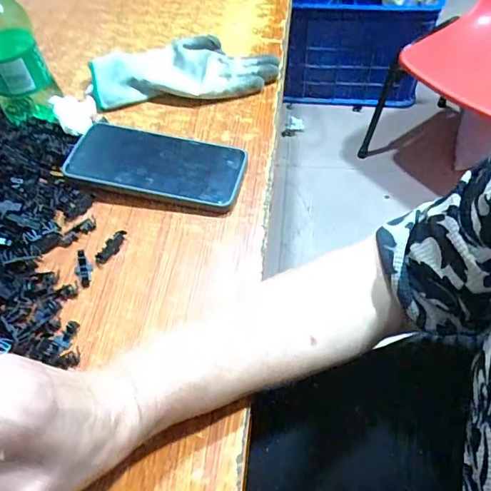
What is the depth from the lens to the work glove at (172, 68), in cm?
52.5
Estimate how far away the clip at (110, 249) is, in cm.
39.1
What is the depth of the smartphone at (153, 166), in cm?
43.5
